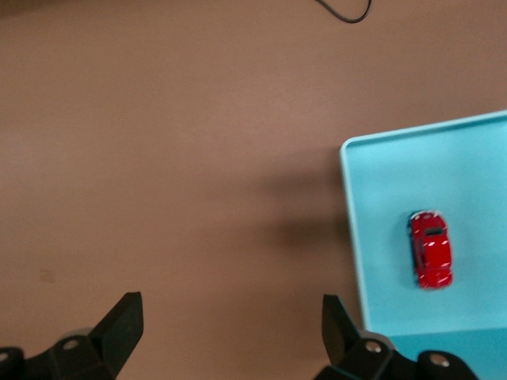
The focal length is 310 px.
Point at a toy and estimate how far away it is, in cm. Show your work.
Position in the image: (430, 241)
Endpoints: (425, 211), (437, 288)
Apparent size = √((437 - 425)² + (288 - 211)²) = 78 px
Physical size ≈ 10.7 cm
Depth = focal length · physical size / apparent size = 310 · 10.7 / 78 = 42.5 cm
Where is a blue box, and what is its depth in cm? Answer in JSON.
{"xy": [446, 166], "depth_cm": 41.8}
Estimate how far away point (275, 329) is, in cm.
49.1
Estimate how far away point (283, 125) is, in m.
0.440
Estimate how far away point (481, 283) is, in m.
0.436
